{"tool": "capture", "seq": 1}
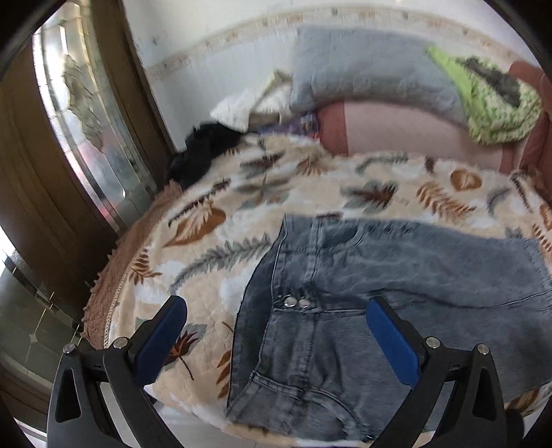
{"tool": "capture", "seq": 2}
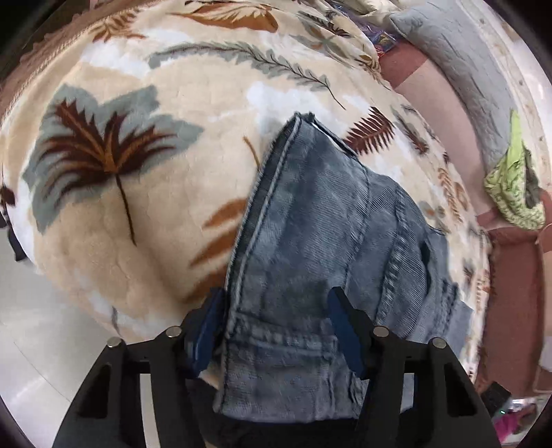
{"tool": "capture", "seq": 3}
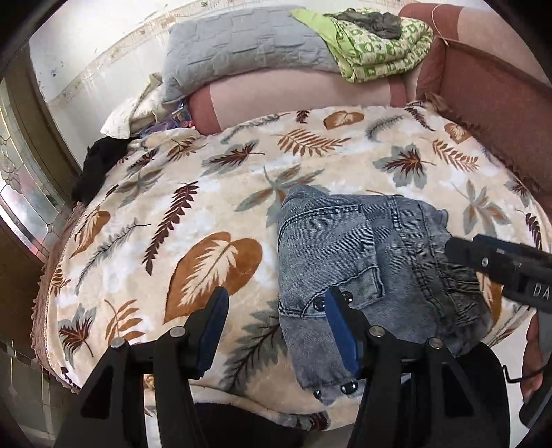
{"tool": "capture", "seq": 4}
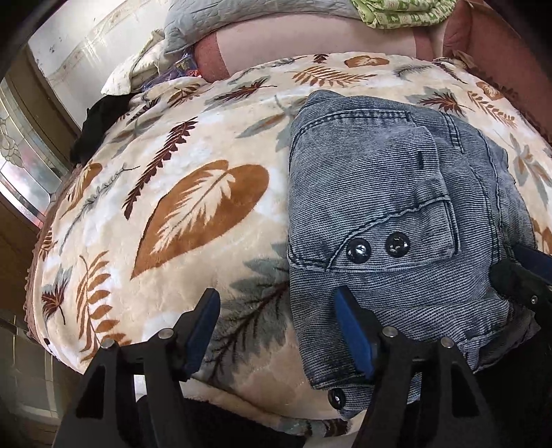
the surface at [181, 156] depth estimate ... 10 inches
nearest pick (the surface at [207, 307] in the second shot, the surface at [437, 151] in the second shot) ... The surface at [207, 307] in the second shot
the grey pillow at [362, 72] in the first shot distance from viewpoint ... 18 inches
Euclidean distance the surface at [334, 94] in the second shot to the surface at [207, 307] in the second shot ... 11 inches
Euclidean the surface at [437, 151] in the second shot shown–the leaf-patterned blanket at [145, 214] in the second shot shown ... 26 inches
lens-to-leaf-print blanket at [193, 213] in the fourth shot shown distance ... 7 inches
